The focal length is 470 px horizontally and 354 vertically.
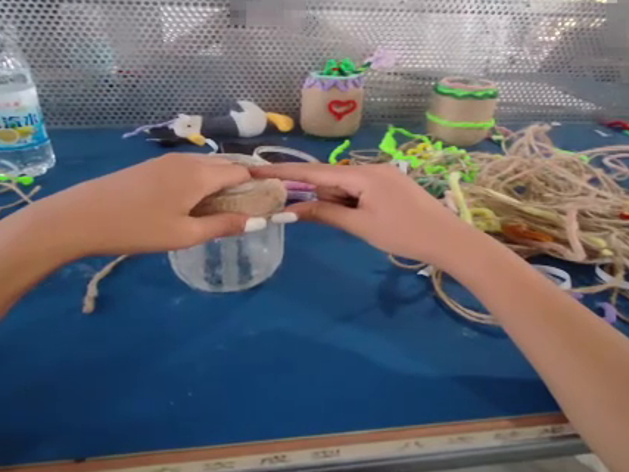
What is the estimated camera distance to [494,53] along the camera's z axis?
3.379 ft

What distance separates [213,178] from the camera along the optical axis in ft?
0.851

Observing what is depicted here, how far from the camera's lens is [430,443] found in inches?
11.04

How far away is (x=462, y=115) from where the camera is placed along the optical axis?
657mm

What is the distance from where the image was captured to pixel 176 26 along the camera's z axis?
2.914 feet

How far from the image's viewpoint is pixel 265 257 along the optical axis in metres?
0.340

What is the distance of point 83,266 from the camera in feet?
1.271

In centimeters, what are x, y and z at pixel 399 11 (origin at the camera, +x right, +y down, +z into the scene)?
(20.1, -68.3, 96.7)

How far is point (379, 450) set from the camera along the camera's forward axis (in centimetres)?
27.9

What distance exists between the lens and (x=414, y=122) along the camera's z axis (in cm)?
83.1
